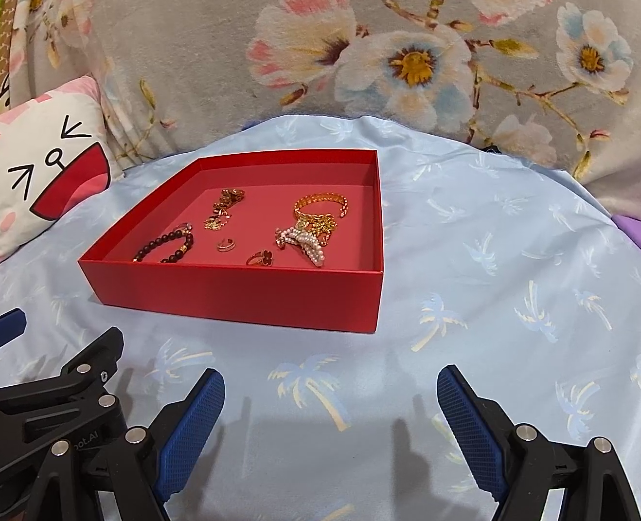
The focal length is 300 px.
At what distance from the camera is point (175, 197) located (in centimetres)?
33.3

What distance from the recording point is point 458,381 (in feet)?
0.300

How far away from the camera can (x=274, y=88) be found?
441 millimetres

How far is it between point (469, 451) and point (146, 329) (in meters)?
0.215

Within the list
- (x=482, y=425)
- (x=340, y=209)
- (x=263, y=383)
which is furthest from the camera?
(x=340, y=209)

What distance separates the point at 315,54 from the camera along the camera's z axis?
386 mm

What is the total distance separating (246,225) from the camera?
0.307 metres

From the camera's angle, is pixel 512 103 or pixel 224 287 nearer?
pixel 224 287

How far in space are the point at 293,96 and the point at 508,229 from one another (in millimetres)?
380

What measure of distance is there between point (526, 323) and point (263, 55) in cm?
49.6

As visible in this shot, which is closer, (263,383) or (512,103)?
(263,383)

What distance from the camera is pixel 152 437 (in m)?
0.063

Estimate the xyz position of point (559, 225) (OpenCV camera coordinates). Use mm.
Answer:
(300, -54, 292)

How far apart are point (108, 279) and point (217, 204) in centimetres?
16.6

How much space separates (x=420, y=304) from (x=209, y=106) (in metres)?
0.496

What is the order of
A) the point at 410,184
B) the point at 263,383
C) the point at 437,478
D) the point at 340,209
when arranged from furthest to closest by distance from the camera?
1. the point at 410,184
2. the point at 340,209
3. the point at 263,383
4. the point at 437,478

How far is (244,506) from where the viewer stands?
0.322 ft

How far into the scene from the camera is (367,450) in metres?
0.121

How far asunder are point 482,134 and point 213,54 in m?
0.467

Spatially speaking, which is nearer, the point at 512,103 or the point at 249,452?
the point at 249,452

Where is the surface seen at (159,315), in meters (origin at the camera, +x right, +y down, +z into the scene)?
(-0.124, 0.039, 0.204)

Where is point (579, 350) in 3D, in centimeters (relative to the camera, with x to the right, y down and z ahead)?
(19.2, 6.1, 15.4)

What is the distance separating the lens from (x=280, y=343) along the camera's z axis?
18.1 cm
